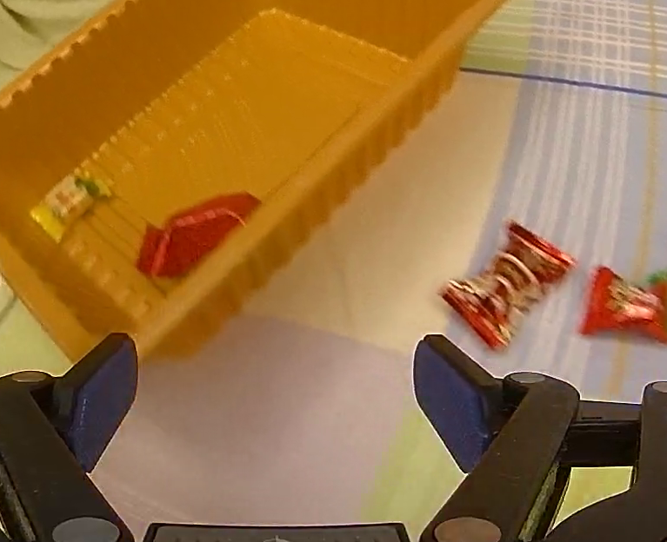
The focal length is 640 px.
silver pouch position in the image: not in this picture
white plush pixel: not found
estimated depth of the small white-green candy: 14 inches
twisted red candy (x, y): (509,281)
